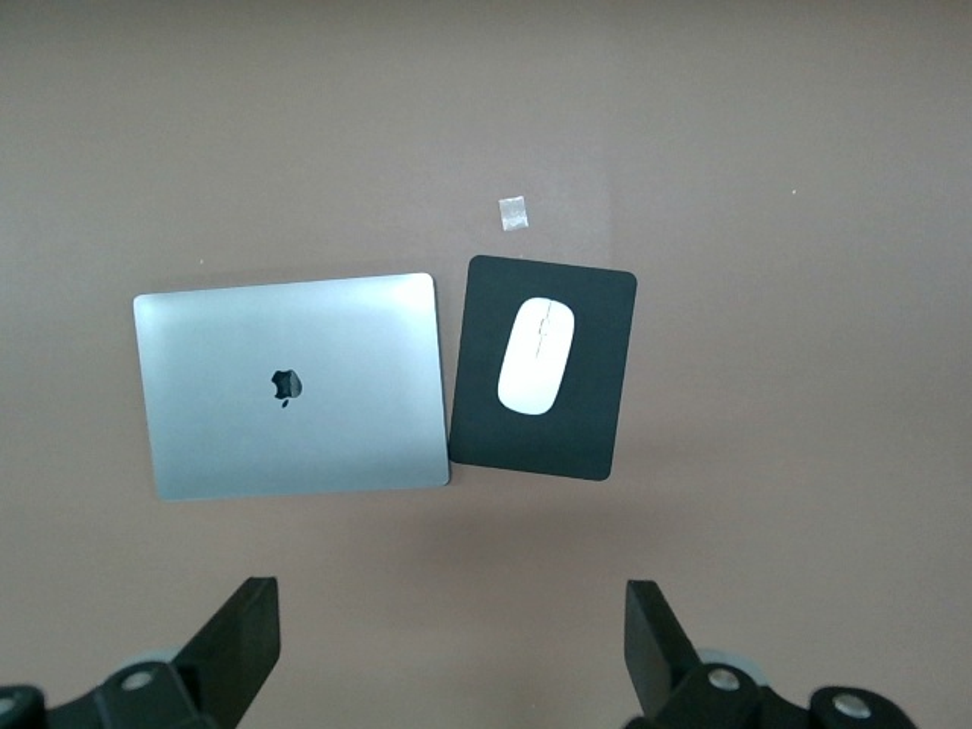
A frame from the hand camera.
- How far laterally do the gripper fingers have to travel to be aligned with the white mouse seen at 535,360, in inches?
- right: 2.1 in
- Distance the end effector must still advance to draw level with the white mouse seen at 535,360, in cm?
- 41.2 cm
